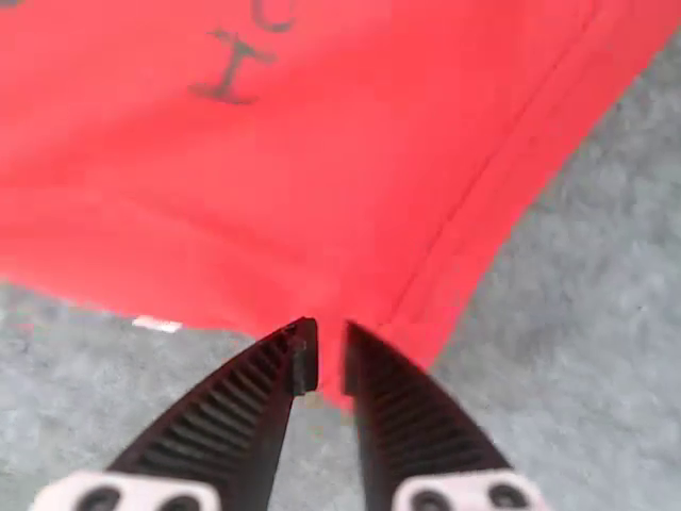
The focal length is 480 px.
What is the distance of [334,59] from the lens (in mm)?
121

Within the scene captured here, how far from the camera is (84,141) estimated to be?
13.6cm

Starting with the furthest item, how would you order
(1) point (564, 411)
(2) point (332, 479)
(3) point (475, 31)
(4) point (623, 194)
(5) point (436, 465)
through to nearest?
1. (2) point (332, 479)
2. (1) point (564, 411)
3. (4) point (623, 194)
4. (3) point (475, 31)
5. (5) point (436, 465)

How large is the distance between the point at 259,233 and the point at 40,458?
159 mm

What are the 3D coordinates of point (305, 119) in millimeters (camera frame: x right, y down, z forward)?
(-12, -37, 129)

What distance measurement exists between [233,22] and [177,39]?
0.61 inches

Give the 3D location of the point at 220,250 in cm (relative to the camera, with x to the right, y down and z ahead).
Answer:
(-4.0, -0.2, 14.8)

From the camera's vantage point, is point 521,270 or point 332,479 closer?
point 521,270

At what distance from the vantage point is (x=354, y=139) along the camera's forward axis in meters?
0.130

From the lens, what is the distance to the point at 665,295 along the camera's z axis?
0.149 metres

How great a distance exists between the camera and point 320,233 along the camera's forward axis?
0.143 meters

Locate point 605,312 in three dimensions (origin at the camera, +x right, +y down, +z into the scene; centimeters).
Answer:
(8.2, 1.8, 15.4)

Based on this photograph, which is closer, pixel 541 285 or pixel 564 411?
pixel 541 285

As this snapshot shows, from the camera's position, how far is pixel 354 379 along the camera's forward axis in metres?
0.113

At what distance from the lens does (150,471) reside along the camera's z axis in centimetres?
7.8

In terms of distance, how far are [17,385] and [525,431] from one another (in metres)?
0.199

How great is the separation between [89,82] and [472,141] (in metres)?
0.104

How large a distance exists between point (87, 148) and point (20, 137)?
1.9cm

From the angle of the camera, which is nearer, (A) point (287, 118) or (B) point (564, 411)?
(A) point (287, 118)

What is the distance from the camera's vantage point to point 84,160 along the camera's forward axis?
13.9 cm

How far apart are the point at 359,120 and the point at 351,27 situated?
0.022 m

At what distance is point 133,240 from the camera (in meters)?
0.149

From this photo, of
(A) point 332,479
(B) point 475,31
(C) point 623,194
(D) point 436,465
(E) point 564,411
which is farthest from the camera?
(A) point 332,479
